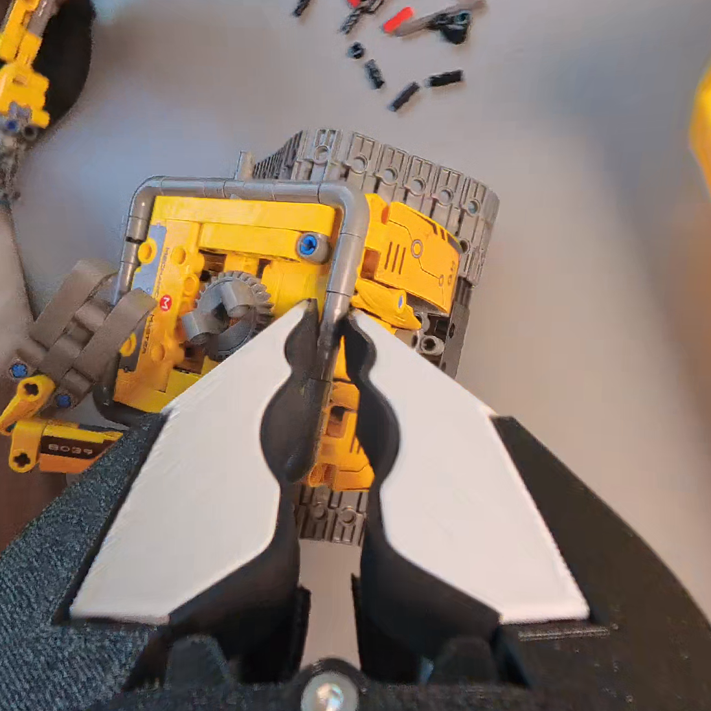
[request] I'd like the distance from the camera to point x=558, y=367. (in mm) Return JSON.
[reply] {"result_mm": 224}
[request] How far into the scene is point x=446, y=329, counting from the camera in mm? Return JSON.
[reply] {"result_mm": 195}
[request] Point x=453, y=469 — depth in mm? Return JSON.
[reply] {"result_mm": 84}
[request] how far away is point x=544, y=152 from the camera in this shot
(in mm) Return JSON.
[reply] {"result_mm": 237}
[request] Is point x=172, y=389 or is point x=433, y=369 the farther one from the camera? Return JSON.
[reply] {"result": "point x=172, y=389"}
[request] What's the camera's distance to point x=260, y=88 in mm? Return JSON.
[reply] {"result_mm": 314}
